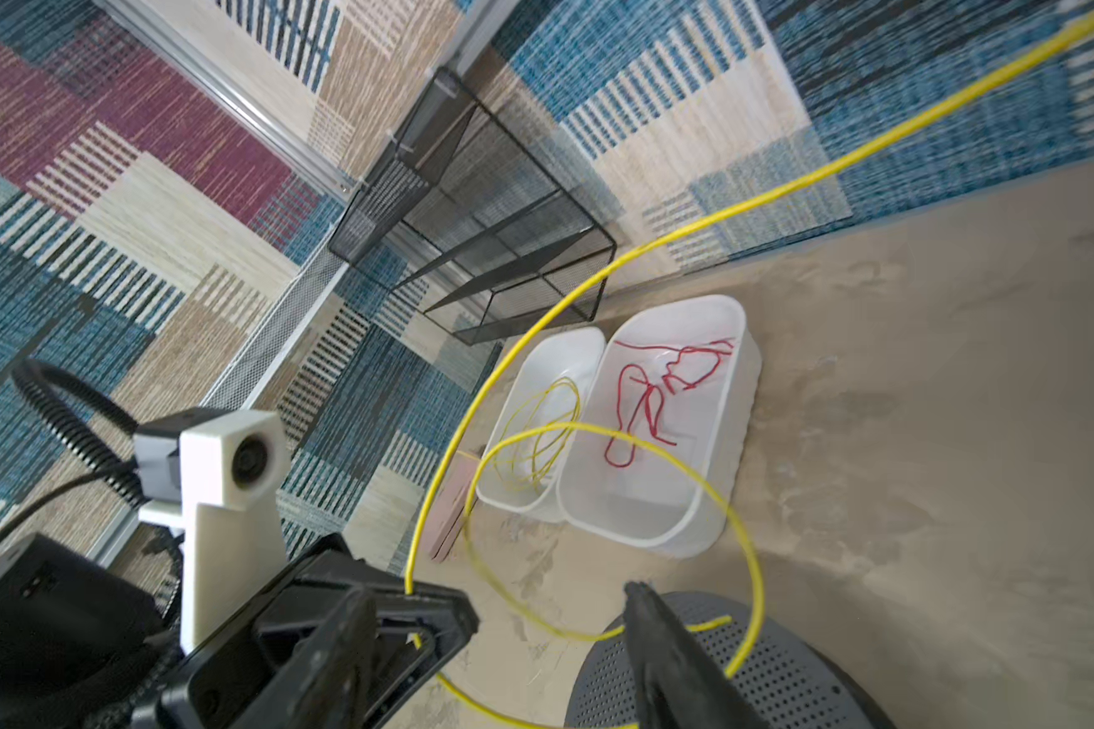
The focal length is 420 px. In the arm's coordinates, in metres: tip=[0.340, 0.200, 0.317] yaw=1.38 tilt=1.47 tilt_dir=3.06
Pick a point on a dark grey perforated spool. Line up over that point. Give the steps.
Dark grey perforated spool: pixel (804, 700)
Going straight down, the gripper lands: below the picture
Error right in the picture ≈ -0.004 m
Error up in the picture ≈ 0.039 m
Picture right, in the arm's axes = (cos(yaw), sin(yaw)) = (cos(1.38), sin(1.38)) = (0.190, 0.982)
Picture up, in the arm's axes = (-sin(yaw), cos(yaw)) = (-0.982, 0.190)
Move = error right * picture right + error up * picture up = -0.004 * (0.190, 0.982) + 0.039 * (-0.982, 0.190) = (-0.039, 0.003) m
New position = tip + move = (0.340, 0.200) + (-0.039, 0.003) = (0.301, 0.203) m
Distance to move = sqrt((-0.039)^2 + 0.003^2) = 0.039 m
Lined up before the move (within 0.02 m)? 0.039 >= 0.02, so no
